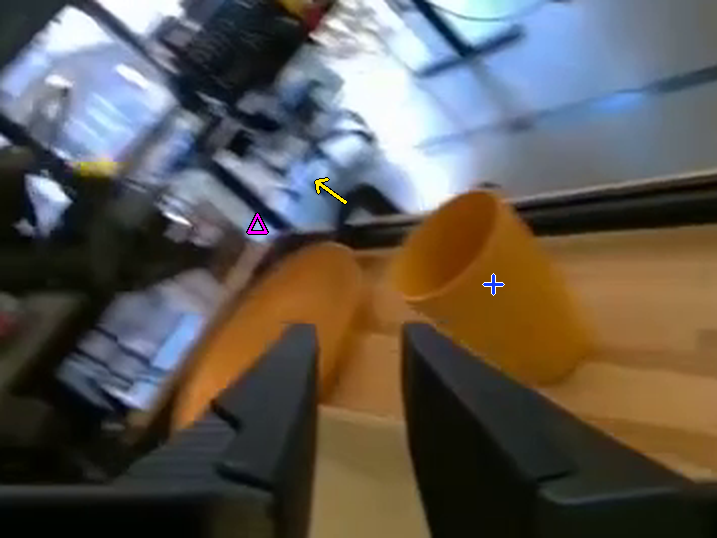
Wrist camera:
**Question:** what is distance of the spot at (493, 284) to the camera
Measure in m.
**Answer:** 0.34 m

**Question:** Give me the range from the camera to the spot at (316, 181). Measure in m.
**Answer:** 3.71 m

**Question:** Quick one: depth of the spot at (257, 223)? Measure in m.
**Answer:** 3.37 m

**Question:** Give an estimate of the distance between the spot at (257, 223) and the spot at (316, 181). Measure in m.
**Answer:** 0.51 m

